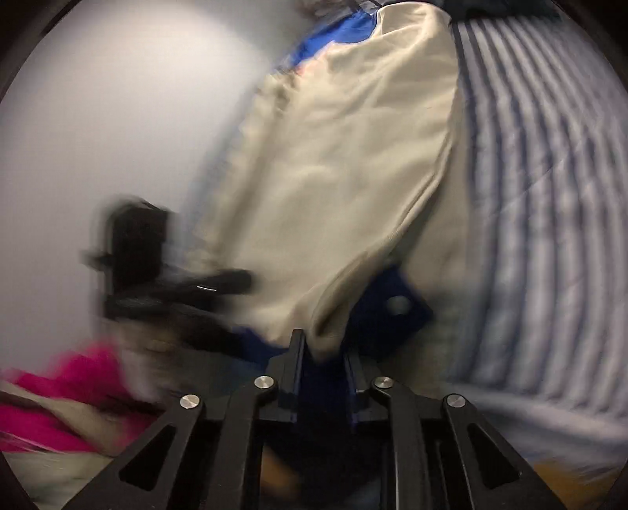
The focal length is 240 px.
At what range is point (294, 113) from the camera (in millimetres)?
294

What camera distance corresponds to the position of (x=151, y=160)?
55.3 centimetres

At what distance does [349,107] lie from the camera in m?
0.213

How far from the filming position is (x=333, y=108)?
23.4 centimetres

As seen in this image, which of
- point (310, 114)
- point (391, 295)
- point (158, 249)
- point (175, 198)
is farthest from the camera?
point (175, 198)

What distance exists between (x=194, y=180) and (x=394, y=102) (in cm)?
67.4

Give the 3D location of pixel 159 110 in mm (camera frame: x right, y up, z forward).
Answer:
(-477, 505, 515)

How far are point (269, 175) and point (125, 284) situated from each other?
209 mm

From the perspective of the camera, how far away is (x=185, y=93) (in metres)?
0.551

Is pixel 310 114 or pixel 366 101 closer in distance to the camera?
pixel 366 101

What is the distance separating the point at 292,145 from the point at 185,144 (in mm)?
562

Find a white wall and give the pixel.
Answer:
(117, 137)

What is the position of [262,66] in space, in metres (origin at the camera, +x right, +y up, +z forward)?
(-0.196, 0.810, 0.683)

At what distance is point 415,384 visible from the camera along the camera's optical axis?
129 millimetres

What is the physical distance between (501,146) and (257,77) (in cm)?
93.9

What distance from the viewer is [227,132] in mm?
687

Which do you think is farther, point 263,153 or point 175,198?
point 175,198

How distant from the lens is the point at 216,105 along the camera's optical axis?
0.632m

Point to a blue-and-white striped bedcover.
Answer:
(549, 235)
